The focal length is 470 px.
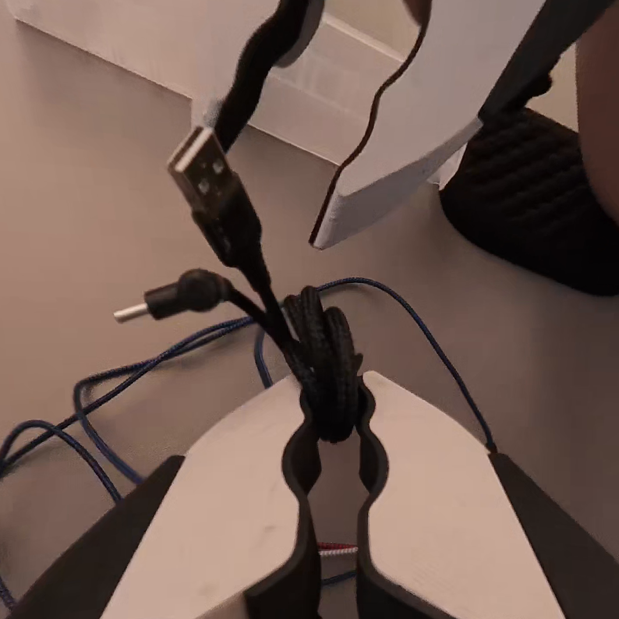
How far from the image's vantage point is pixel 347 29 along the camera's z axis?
264mm

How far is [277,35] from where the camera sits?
5.70 inches

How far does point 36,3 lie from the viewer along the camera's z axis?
32.9 centimetres

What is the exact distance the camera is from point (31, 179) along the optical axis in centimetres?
30.8

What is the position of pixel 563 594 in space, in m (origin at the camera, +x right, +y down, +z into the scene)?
(0.037, 0.041, 0.058)

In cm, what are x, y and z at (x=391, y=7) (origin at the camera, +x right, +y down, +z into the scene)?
(6.8, -22.8, 42.7)

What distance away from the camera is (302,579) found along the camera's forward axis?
6.5cm

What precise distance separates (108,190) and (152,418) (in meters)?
0.143

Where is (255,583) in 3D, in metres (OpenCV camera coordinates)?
(-0.008, 0.041, 0.063)

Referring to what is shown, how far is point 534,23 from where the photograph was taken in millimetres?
124

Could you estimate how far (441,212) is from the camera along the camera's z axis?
1.205ft

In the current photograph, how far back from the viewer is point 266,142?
355mm

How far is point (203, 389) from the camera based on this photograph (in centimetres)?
28.0
